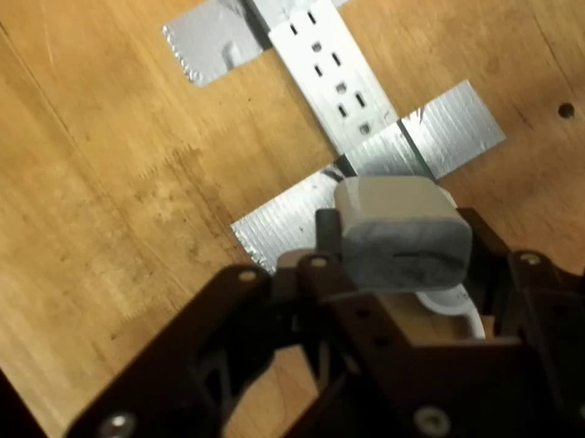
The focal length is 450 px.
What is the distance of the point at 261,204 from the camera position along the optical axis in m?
0.32

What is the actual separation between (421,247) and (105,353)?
29.2 cm

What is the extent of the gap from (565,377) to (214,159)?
0.915 ft

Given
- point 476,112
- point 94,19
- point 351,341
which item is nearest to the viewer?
point 351,341

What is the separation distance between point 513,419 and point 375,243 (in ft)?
0.26

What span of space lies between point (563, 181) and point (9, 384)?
0.44 metres

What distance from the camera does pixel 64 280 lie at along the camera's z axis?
1.152 ft

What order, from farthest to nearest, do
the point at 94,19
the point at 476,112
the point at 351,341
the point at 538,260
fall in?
the point at 94,19 > the point at 476,112 > the point at 538,260 > the point at 351,341

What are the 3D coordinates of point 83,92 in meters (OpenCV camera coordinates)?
(-0.150, -0.091, 0.335)

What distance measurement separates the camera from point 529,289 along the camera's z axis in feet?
0.32

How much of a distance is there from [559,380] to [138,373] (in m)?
0.07

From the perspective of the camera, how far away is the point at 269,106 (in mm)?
312

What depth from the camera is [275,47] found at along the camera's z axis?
0.988ft

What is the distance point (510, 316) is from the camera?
0.356ft

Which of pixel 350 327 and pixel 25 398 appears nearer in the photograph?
pixel 350 327

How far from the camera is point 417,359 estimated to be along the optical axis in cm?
7.8

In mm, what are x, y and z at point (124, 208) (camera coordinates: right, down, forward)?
(-122, -8, 337)

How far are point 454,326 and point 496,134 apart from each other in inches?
5.41

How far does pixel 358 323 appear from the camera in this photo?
0.09m

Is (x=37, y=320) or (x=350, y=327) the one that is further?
(x=37, y=320)

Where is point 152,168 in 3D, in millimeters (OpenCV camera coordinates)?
(-100, -36, 329)

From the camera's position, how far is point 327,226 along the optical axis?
154 millimetres

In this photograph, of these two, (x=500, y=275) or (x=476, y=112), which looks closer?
(x=500, y=275)
